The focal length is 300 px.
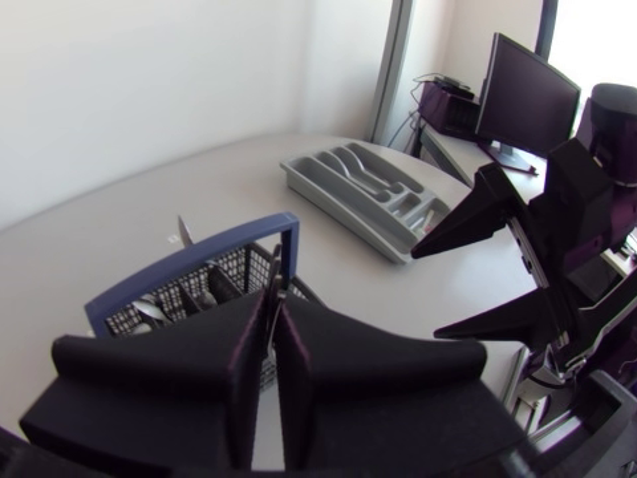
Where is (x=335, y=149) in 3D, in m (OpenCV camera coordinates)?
(0.048, -0.238, 0.781)

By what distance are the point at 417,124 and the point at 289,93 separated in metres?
0.75

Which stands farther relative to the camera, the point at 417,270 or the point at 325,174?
the point at 325,174

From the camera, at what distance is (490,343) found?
46.2 cm

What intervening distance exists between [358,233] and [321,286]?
154 millimetres

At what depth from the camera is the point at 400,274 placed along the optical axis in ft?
1.82

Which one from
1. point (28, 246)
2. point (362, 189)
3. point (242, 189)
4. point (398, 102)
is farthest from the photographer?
point (398, 102)

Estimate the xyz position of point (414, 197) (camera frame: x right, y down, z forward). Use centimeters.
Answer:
(23.5, -9.7, 70.0)

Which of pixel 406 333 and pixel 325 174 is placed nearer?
pixel 406 333

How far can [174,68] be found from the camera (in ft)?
1.85

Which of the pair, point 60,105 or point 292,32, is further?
point 292,32

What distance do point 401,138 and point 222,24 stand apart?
123.7 cm

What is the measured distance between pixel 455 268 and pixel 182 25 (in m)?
0.81

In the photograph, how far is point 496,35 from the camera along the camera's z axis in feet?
2.69

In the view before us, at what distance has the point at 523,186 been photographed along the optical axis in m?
1.06

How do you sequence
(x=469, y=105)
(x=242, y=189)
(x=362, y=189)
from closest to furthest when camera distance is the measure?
(x=242, y=189), (x=362, y=189), (x=469, y=105)

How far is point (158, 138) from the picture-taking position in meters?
0.64

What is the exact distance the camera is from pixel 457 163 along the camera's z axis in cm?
104.9

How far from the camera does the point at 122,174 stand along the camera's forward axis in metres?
0.61

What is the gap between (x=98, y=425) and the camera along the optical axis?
0.091 ft

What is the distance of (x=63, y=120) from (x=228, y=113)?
461 millimetres

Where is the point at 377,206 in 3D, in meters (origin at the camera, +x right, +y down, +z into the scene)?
(0.127, -0.067, 0.632)

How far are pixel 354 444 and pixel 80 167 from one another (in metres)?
0.74
